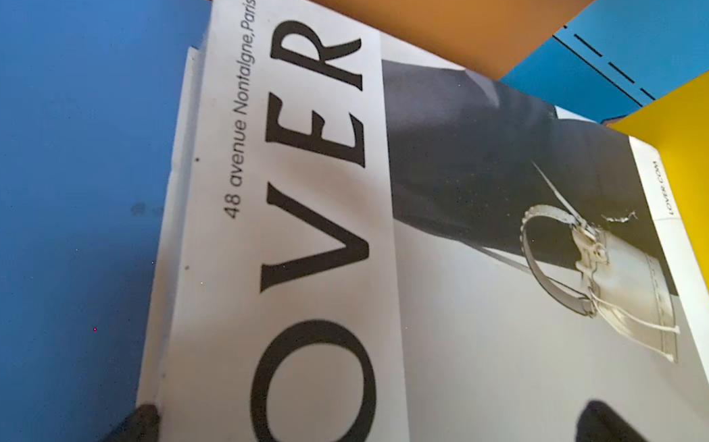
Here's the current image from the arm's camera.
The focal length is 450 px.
Say which is nearer to the lens: the point at <430, 99> or the point at <265, 227>. -> the point at <265, 227>
Which object lies further away from the lens, the point at <534, 249> or the point at <560, 73>? -> the point at <560, 73>
From where this photo was taken, how far away is the point at <699, 439>? -> around 19.3 cm
